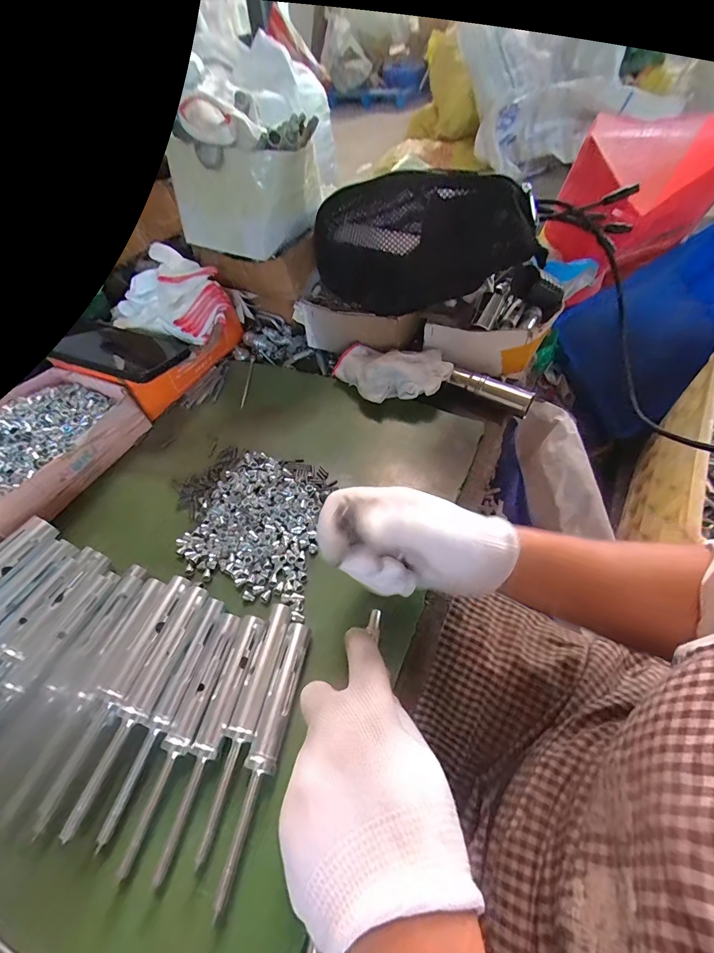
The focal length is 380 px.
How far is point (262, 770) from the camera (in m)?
0.229
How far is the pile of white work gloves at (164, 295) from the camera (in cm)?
46.1
